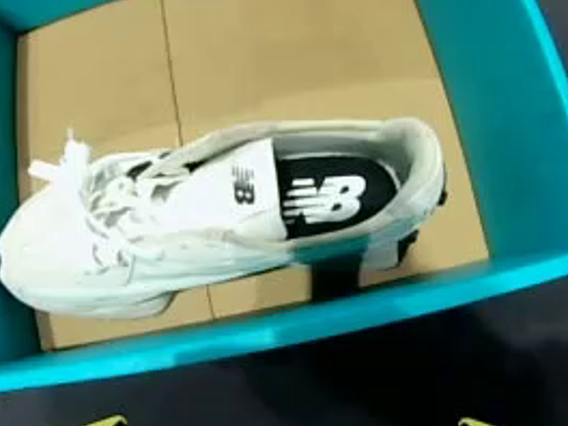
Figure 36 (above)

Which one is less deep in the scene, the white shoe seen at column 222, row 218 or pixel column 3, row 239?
That's the white shoe seen at column 222, row 218.
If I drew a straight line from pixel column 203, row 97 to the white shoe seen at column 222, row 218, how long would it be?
About 15.3 centimetres apart.
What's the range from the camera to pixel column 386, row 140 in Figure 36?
The camera is 24.0 centimetres from pixel column 386, row 140 in Figure 36.
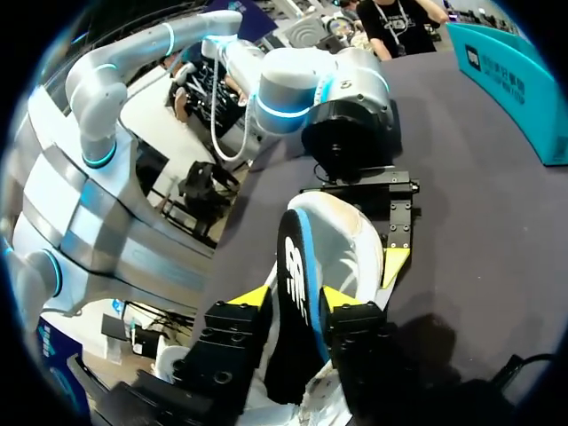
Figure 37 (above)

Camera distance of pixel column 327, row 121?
Approximately 13.2 centimetres.
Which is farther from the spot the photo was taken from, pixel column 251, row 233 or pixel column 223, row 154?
Looks like pixel column 223, row 154.
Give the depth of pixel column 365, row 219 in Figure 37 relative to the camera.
It's 13.2 centimetres away.
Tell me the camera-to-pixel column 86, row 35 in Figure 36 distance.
It's 34.6 centimetres away.
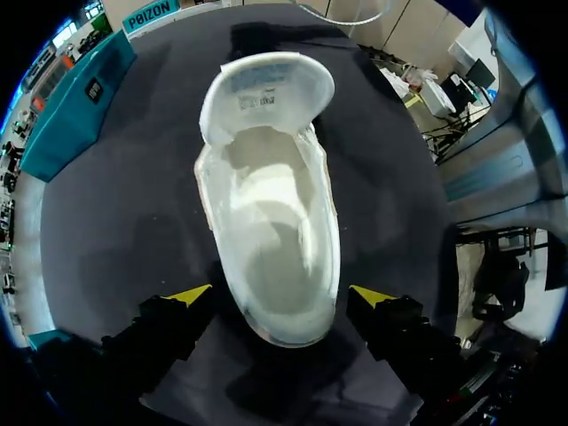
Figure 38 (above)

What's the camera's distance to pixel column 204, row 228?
The camera is 20.6 centimetres from pixel column 204, row 228.
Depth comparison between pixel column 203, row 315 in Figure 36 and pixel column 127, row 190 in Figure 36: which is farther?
I'd go with pixel column 203, row 315 in Figure 36.
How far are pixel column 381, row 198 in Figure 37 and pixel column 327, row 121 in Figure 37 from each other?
Straight line: 9.3 centimetres.
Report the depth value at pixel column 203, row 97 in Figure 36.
Close to 33.7 centimetres.
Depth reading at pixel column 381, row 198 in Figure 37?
Approximately 17.4 centimetres.
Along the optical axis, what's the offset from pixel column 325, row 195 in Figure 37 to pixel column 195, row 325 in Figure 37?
19.0 centimetres more distance.
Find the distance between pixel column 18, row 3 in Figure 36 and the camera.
30.5 centimetres or so.
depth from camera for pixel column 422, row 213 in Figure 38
The depth is 23.2 centimetres.
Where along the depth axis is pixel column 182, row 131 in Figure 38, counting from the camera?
Its depth is about 22.7 centimetres.
